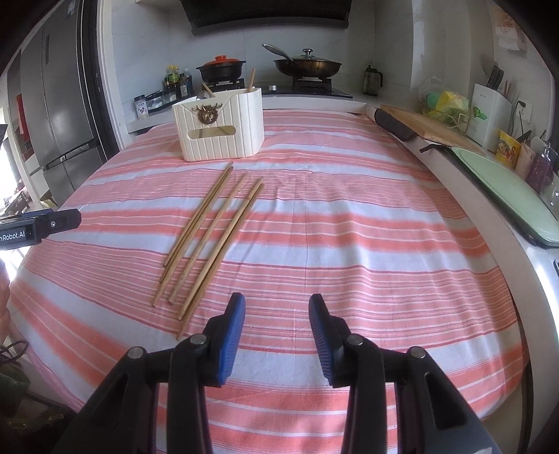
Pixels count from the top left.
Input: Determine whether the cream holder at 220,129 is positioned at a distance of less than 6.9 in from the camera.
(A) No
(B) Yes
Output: A
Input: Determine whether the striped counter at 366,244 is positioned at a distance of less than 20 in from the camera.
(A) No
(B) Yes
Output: B
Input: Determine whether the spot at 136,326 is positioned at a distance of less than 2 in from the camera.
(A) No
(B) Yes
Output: A
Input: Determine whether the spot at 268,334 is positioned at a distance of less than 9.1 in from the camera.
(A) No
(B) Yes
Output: B
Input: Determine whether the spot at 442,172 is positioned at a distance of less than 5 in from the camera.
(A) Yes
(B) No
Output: B
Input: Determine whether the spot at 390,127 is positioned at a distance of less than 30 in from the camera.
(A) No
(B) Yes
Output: B
